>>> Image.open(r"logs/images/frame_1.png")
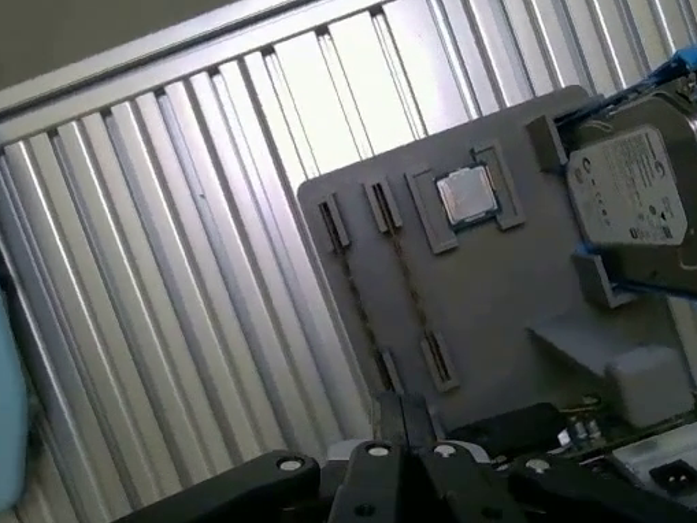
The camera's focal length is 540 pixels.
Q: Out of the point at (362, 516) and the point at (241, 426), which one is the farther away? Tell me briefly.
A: Farther: the point at (241, 426)
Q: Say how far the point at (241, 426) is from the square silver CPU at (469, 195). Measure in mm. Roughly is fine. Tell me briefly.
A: About 222mm apart.
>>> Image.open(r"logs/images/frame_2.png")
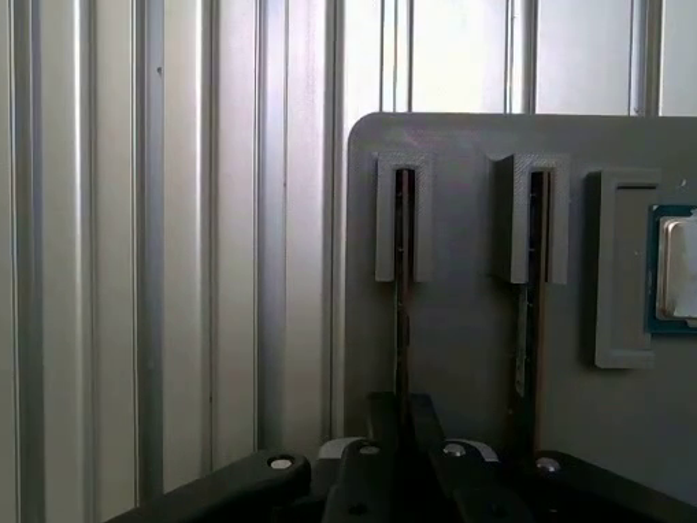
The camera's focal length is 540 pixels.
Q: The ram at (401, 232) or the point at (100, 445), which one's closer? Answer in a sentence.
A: I'd say the ram at (401, 232).
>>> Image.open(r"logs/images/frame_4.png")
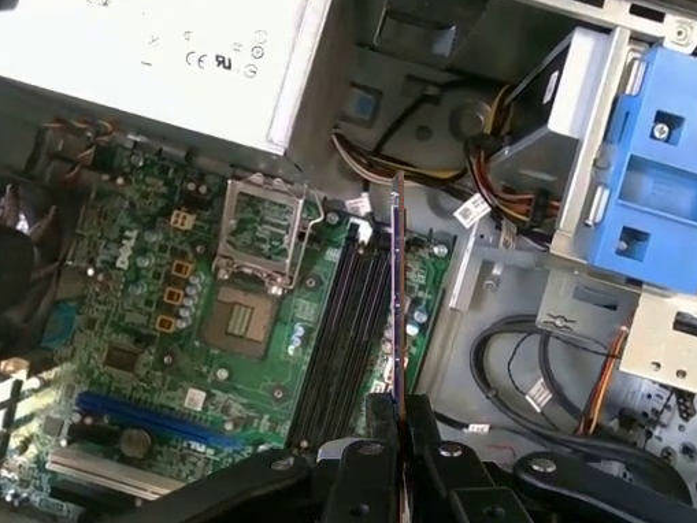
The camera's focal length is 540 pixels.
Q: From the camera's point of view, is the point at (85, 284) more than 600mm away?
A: No
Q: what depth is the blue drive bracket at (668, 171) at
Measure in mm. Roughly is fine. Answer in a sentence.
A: It's roughly 192mm from the lens.
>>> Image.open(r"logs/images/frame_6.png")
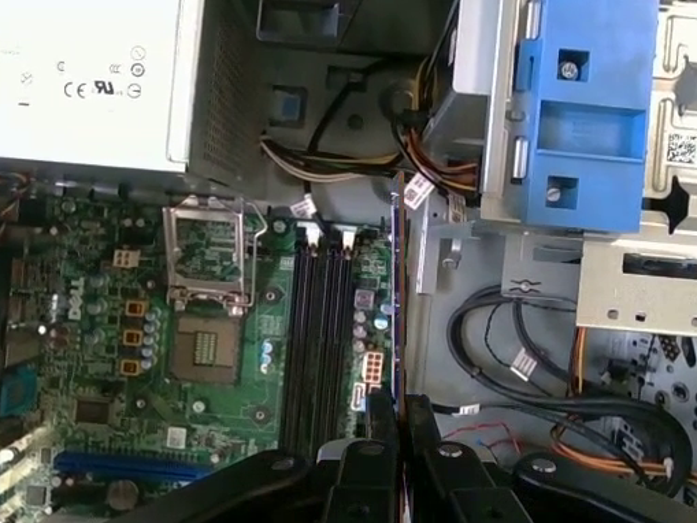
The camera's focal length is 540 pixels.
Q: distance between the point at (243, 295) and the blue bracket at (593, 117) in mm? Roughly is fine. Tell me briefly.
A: About 220mm, straight-line.
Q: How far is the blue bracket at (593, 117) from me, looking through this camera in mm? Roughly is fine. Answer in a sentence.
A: Its depth is about 183mm.
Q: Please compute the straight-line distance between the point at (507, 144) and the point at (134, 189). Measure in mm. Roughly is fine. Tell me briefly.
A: Estimated: 244mm.
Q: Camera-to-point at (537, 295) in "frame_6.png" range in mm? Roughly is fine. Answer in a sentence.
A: I'd say 292mm.
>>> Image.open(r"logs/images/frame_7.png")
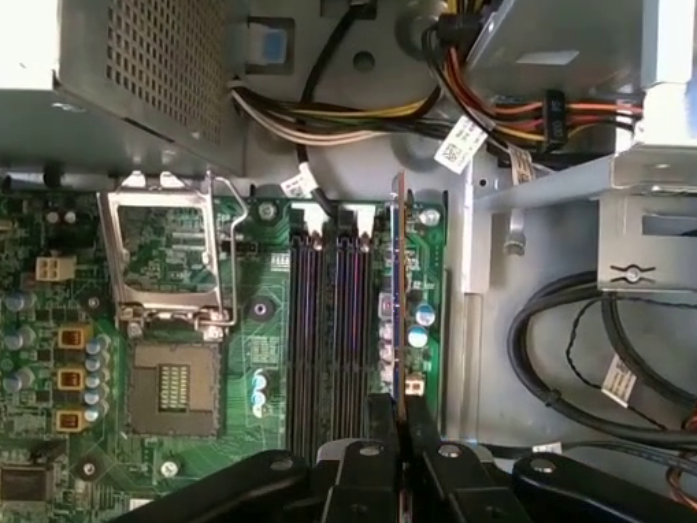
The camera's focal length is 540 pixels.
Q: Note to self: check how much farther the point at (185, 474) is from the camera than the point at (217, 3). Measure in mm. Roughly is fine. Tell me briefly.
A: By about 50mm.
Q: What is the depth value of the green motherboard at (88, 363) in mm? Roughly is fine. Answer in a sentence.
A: The camera is 238mm from the green motherboard at (88, 363).
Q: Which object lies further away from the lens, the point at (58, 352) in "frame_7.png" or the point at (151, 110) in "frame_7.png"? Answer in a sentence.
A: The point at (58, 352) in "frame_7.png" is deeper.
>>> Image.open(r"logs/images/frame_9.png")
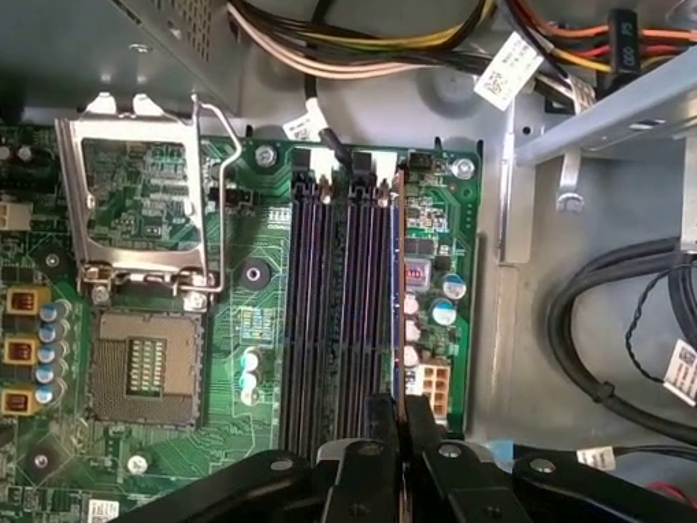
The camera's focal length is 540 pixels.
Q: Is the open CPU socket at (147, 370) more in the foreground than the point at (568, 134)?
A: No
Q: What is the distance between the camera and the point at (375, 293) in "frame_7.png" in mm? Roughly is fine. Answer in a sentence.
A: The point at (375, 293) in "frame_7.png" sits about 237mm away.
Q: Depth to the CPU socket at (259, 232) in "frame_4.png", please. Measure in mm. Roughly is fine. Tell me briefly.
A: Looks like 348mm.
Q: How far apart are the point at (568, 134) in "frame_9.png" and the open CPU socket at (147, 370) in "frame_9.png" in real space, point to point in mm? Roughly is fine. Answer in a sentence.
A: It's about 164mm.
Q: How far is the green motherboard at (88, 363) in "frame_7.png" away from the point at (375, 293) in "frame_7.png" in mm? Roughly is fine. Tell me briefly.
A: Around 129mm, point to point.
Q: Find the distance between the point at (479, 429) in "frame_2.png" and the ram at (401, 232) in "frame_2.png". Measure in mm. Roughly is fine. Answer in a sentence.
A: That's roughly 66mm.
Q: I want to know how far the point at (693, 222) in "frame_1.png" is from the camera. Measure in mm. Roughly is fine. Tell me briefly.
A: Roughly 236mm.
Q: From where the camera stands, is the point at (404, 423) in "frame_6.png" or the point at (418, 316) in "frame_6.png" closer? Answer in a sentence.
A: The closer one is the point at (404, 423) in "frame_6.png".
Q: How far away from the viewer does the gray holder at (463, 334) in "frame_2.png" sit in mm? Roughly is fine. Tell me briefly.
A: Around 165mm.
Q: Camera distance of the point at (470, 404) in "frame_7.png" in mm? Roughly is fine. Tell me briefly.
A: Depth: 257mm.
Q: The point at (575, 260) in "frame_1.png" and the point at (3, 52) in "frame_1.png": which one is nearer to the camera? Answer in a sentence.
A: It looks like the point at (575, 260) in "frame_1.png" is nearer.
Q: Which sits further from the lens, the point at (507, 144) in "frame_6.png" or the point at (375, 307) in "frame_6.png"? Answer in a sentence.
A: The point at (375, 307) in "frame_6.png", it's more distant.
